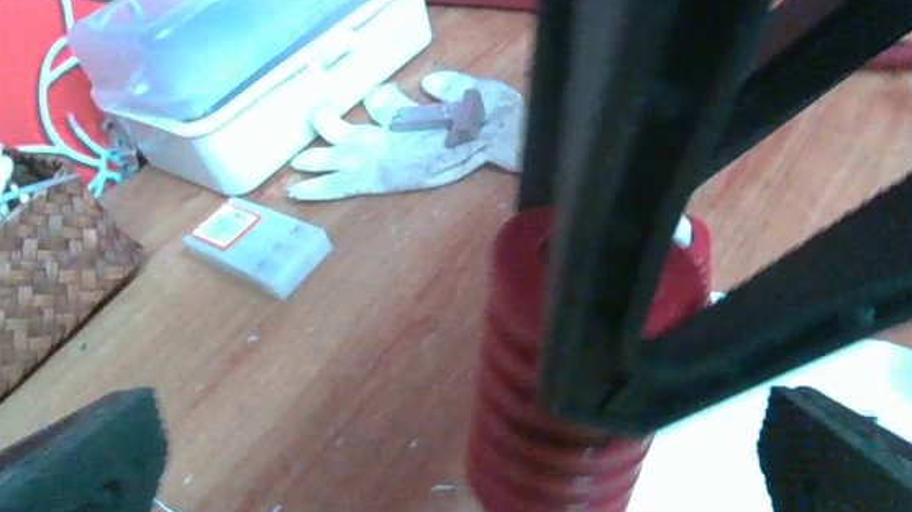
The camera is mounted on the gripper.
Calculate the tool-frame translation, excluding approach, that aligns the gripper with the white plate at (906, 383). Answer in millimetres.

Shift 172 millimetres right and 100 millimetres down.

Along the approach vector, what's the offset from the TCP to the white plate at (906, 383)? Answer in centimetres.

Close to 11.9 centimetres.

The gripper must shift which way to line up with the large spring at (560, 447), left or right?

Going by the photo, right.

